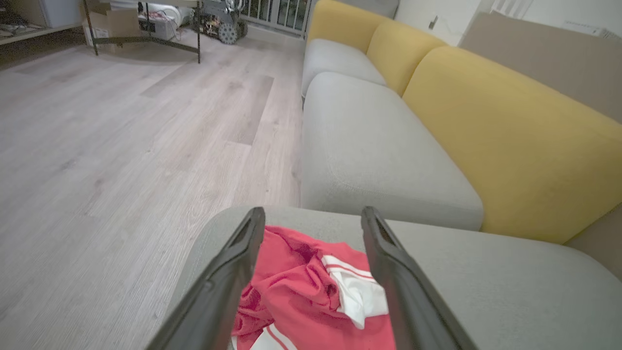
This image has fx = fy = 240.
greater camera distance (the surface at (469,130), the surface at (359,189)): The surface at (469,130)
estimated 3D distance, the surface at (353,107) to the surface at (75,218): 109.6 centimetres
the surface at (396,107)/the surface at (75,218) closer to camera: The surface at (75,218)
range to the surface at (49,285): 60.0 centimetres
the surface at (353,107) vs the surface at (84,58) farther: The surface at (84,58)
